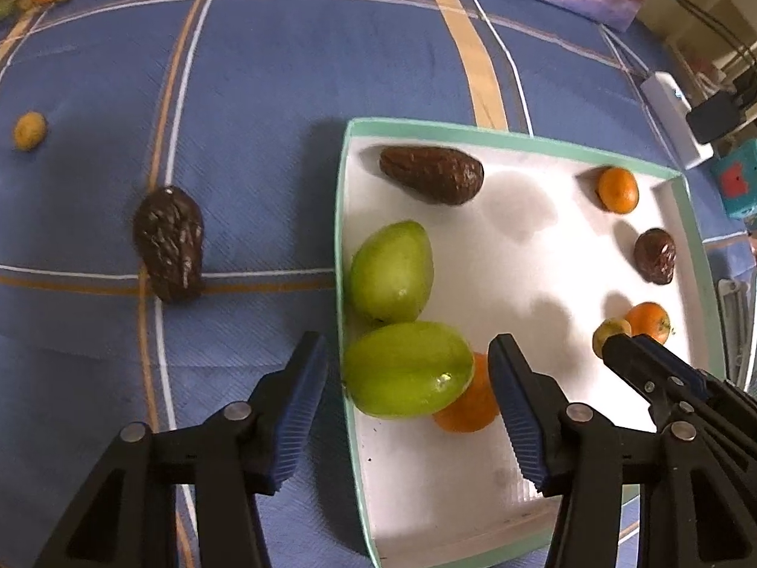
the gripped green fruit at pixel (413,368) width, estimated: 50 millimetres
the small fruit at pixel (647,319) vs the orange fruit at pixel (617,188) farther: The orange fruit
